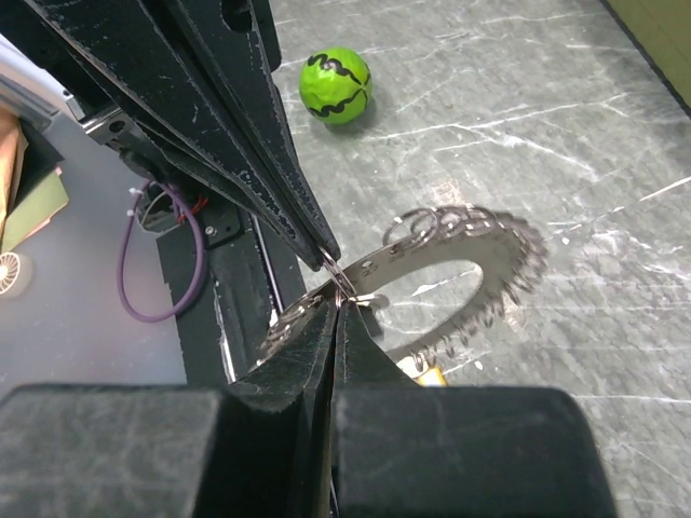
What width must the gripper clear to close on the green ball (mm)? From the image, the width of the green ball is estimated at 78 mm.
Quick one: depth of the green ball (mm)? The camera is separated from the green ball by 445 mm.
